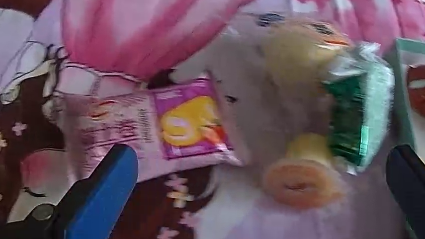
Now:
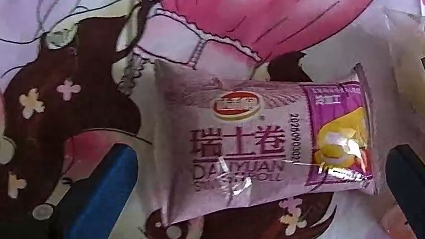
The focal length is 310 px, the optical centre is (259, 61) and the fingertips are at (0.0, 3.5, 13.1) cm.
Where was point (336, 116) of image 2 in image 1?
[176, 105]
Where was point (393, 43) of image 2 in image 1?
[252, 39]
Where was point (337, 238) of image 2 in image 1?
[224, 208]
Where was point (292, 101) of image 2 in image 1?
[140, 100]
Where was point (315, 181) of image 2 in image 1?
[173, 156]
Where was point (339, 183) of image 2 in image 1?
[196, 157]
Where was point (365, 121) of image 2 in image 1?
[211, 105]
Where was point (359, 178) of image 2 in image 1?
[214, 150]
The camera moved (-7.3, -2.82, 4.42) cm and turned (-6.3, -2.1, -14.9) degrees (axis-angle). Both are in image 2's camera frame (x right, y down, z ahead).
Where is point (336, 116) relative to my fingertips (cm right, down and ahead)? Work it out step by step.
In image 1: (176, 105)
Lens distortion: small
With the camera's turn undone = (176, 105) rotated by (6.3, 2.1, 14.9) degrees = (184, 50)
Disparity in x = 184 - 336 = -152 px
Pixels from centre = 184 - 259 = -75 px
Depth = (focal length · move right - pixels from centre · move ahead) / disparity = (310 · (-7.3) - (-75) · 4.42) / (-152) = (-2263 - (-331.5)) / (-152) = -1931.5 / (-152) = 12.7 cm
Right of the camera ≈ 3.3 cm
Down from the camera ≈ 2.4 cm
Offset = (right, down, depth) - fingertips = (3.3, 2.4, 12.7) - (0.0, 3.5, 13.1) = (3.3, -1.1, -0.4) cm
Between the fingers? maybe
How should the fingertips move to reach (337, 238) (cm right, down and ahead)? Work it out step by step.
In image 1: (224, 208)
Lens distortion: too large to triangulate
Depth by eye ≈ 13.3 cm
Right of the camera ≈ 3.9 cm
Down from the camera ≈ 8.9 cm
Offset = (right, down, depth) - fingertips = (3.9, 8.9, 13.3) - (0.0, 3.5, 13.1) = (3.9, 5.4, 0.2) cm
Between the fingers? no
